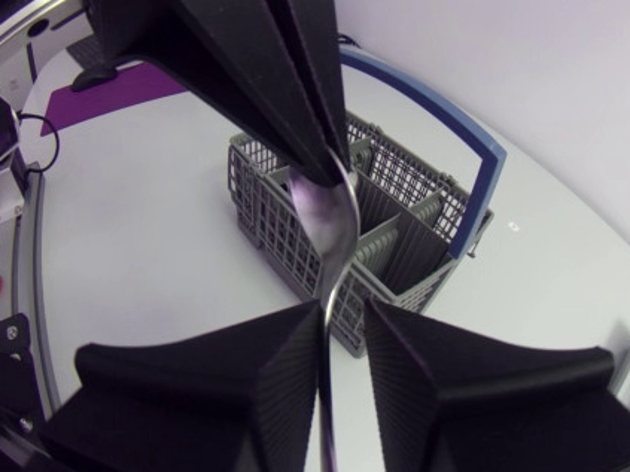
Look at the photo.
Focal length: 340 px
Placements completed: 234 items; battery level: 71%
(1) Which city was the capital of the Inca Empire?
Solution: Cusco
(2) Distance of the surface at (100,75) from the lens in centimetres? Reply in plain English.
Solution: Roughly 61.5 cm.
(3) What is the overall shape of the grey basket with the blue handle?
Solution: Rectangular, with an open top
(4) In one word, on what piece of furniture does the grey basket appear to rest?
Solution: Table
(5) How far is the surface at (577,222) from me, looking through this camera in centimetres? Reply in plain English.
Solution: Its depth is about 48.7 cm.
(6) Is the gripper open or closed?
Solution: The gripper is closed around a metal utensil.
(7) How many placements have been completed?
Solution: 234 items
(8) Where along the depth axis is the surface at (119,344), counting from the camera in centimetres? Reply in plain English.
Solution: I'd estimate 27.9 cm.
